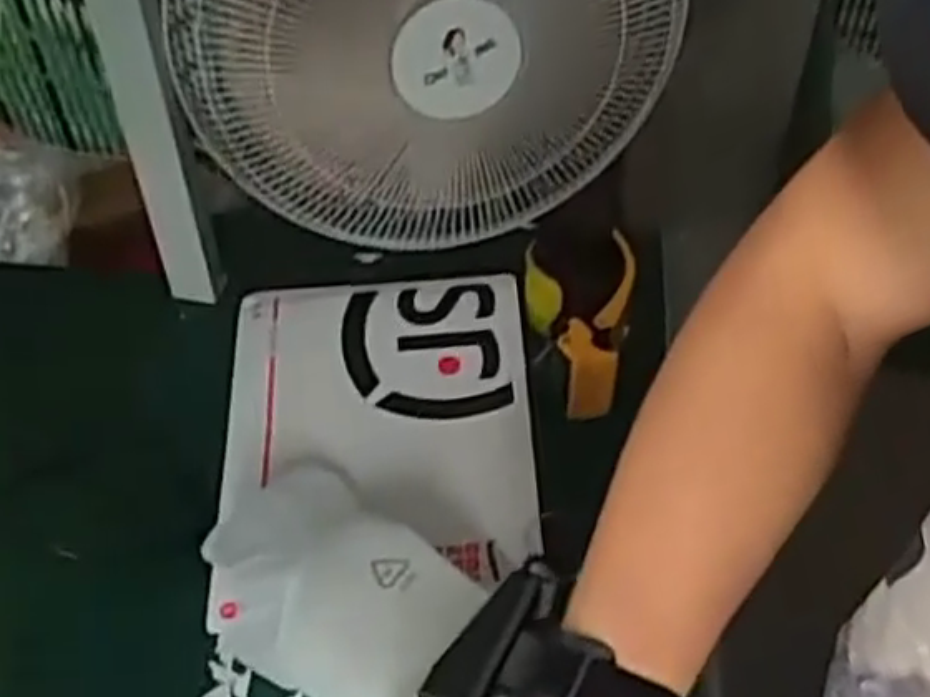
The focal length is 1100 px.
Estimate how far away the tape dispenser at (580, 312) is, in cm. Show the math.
Edges: (577, 232), (577, 421)
Real span ~ 15.9 cm
Span in pixels = 421 - 232 = 189 px
Distance from the camera = focal length * real span / span in pixels = 1100 * 15.9 / 189 = 92.5 cm
